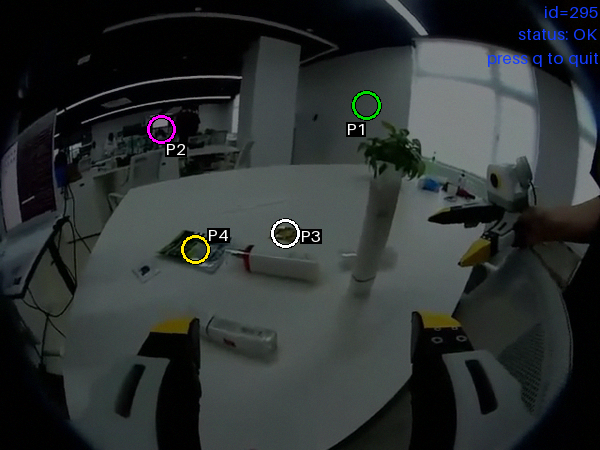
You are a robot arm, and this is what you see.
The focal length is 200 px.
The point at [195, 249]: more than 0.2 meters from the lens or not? Yes
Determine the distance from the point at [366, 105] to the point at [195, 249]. 3.08 meters
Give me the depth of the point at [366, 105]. 2.52 meters
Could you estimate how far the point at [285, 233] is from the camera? 0.47 meters
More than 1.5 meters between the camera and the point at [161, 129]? Yes
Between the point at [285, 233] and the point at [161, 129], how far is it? 5.37 meters
